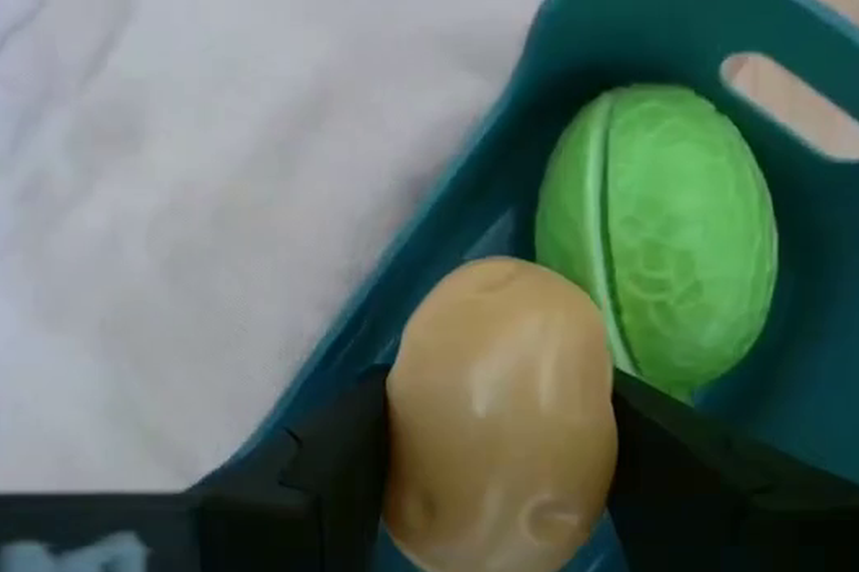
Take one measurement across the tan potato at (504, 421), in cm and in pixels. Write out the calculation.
Physical size ≈ 3.4 cm
Endpoints: (390, 417), (613, 426)
Apparent size = √((613 - 390)² + (426 - 417)²) = 223 px
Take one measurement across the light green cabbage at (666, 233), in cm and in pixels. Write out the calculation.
Physical size ≈ 6.0 cm
Endpoints: (577, 115), (752, 347)
Apparent size = √((752 - 577)² + (347 - 115)²) = 291 px
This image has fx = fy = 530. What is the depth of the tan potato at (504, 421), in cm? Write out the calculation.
Depth = focal length · physical size / apparent size = 530 · 3.4 / 223 = 8.1 cm
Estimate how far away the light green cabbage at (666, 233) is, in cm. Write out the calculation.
Depth = focal length · physical size / apparent size = 530 · 6.0 / 291 = 10.9 cm
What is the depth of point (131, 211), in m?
0.133
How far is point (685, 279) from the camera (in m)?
0.102
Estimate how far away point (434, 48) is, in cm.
13.3
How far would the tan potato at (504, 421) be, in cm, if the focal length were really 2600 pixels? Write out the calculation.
Depth = focal length · physical size / apparent size = 2600 · 3.4 / 223 = 39.6 cm
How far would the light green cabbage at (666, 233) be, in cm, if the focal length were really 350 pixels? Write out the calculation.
Depth = focal length · physical size / apparent size = 350 · 6.0 / 291 = 7.2 cm
